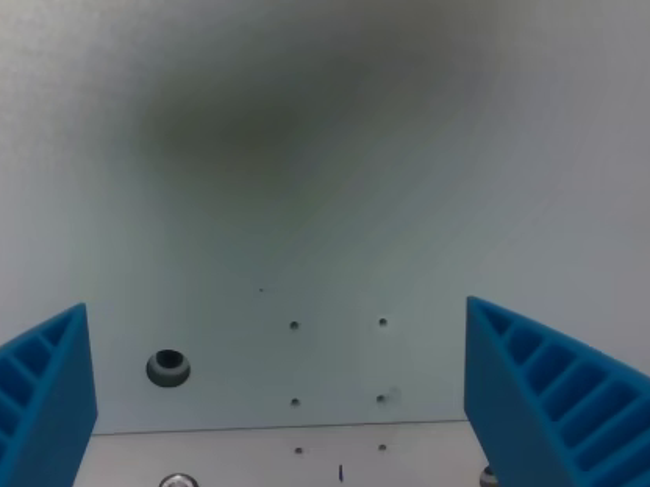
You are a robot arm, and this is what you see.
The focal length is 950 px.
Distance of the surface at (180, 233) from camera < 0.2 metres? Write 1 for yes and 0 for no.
0
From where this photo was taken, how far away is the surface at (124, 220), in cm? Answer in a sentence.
The distance between the lens and the surface at (124, 220) is 36.5 centimetres.
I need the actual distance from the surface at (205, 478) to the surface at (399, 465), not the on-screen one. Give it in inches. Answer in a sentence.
The direct distance between the surface at (205, 478) and the surface at (399, 465) works out to 3.4 inches.
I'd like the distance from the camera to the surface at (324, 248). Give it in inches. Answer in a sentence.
Measured from the camera, the surface at (324, 248) is 14.9 inches away.
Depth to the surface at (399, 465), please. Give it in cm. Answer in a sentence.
From the viewpoint of this photo, the surface at (399, 465) is 42.7 centimetres away.
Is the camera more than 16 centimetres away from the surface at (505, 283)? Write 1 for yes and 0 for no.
1
